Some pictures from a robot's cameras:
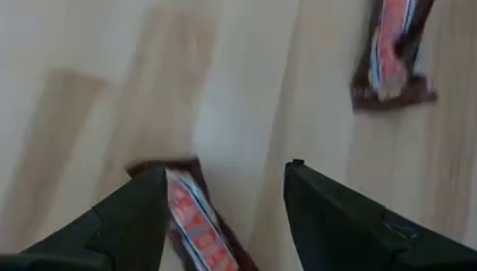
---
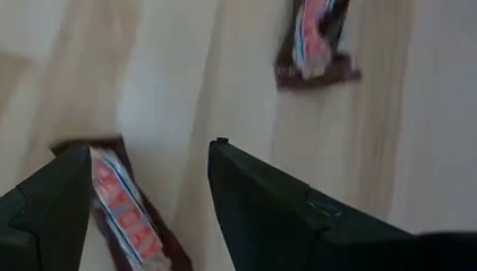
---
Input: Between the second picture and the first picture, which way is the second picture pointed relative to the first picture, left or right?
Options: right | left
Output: right
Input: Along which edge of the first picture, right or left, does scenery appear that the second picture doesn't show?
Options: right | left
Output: left
